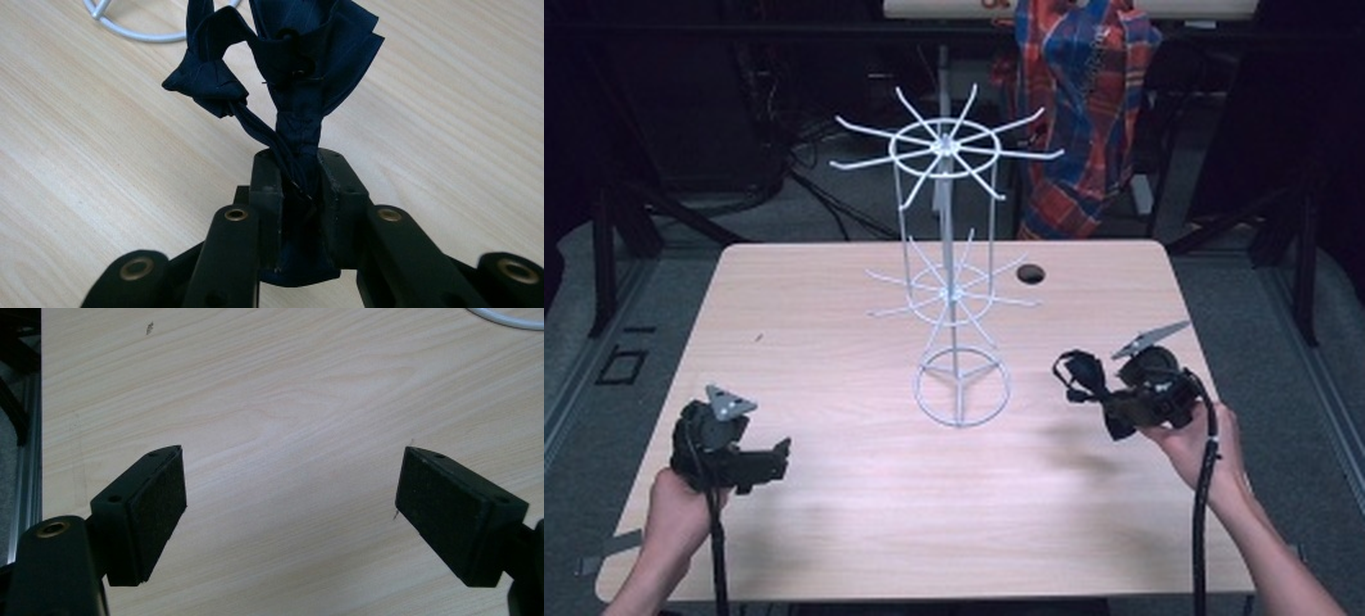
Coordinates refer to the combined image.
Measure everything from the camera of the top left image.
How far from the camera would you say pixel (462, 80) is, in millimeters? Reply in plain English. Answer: The distance between the lens and pixel (462, 80) is 211 mm.
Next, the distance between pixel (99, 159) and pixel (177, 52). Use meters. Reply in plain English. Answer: A string stretched from pixel (99, 159) to pixel (177, 52) would measure 0.096 m.
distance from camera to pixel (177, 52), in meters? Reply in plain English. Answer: Pixel (177, 52) is at a depth of 0.211 m.
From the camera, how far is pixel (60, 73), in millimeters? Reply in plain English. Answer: Pixel (60, 73) is at a depth of 205 mm.
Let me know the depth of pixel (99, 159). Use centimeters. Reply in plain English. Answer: Relative to the camera, pixel (99, 159) sits at a depth of 19.2 cm.
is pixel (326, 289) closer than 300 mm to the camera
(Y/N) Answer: Y
